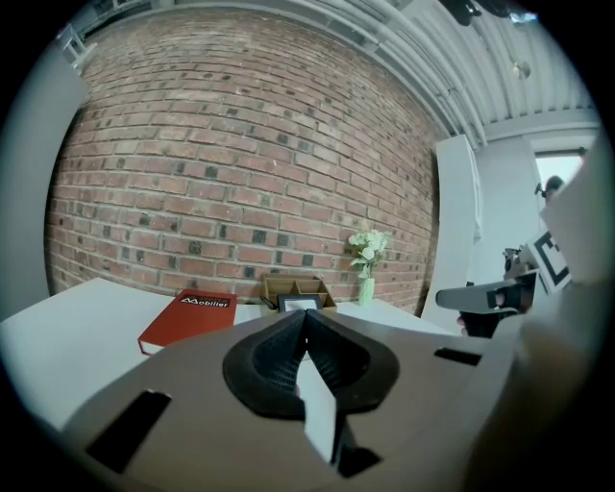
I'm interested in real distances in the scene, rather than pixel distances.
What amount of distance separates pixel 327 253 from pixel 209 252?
1.297ft

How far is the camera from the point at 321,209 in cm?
51.2

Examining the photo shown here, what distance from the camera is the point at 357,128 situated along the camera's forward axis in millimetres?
551

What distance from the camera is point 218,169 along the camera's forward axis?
0.37 metres

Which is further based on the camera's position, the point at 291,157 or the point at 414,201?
the point at 414,201

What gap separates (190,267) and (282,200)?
0.35 metres

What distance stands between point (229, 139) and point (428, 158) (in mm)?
1325

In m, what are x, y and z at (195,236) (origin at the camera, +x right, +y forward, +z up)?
(-0.323, 0.367, 0.017)

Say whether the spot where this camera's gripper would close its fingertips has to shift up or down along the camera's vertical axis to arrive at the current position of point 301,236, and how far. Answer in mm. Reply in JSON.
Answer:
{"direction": "up", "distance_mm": 73}

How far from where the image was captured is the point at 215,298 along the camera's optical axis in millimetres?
355

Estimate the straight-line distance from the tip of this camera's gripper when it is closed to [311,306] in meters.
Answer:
0.26

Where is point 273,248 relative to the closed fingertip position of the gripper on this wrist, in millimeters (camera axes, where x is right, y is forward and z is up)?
(-111, 350, 34)

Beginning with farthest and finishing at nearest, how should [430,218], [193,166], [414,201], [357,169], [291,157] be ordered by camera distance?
[430,218], [414,201], [357,169], [291,157], [193,166]

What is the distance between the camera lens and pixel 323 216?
0.52 metres

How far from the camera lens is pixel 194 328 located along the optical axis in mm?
220

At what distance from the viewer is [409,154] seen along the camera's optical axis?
71.9cm

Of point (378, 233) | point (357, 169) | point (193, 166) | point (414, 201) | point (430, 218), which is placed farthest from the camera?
point (430, 218)

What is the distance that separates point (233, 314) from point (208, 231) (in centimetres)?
24.8

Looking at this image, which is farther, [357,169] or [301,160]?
[357,169]

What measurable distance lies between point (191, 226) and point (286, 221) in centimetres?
29.4

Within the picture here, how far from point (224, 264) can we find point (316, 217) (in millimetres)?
342

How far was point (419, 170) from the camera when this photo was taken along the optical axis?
76.9 centimetres

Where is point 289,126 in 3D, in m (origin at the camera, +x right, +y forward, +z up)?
(-0.056, 0.438, 0.419)

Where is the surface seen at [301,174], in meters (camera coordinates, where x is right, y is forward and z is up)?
(-0.014, 0.472, 0.235)

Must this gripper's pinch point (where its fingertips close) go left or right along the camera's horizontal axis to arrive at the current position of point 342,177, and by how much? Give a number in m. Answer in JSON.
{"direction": "right", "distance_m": 0.139}

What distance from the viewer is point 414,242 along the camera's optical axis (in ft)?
2.55

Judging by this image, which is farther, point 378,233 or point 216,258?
point 378,233
